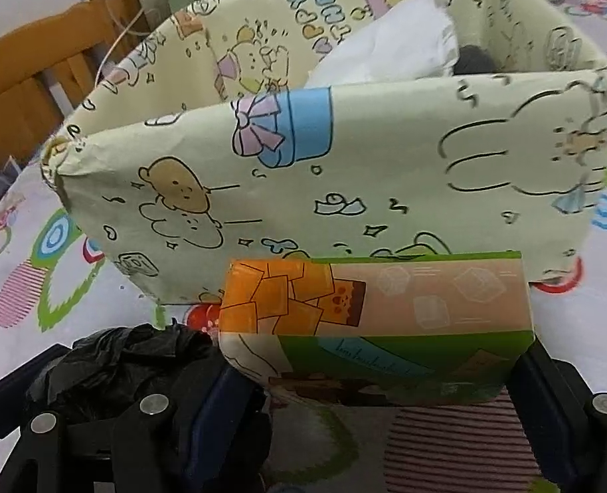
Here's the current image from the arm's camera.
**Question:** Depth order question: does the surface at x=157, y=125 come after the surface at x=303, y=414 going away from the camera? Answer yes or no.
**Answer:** no

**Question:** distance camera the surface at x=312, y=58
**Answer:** around 23 centimeters

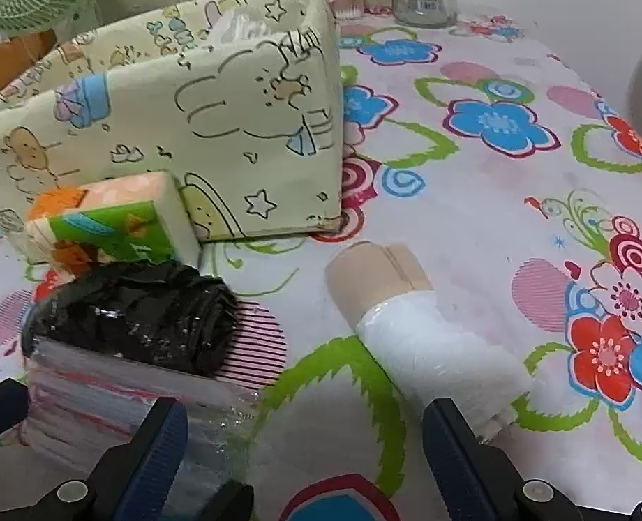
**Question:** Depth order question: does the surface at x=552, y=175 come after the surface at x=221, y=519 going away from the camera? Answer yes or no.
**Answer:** yes

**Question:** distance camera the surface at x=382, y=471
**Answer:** around 12 centimeters

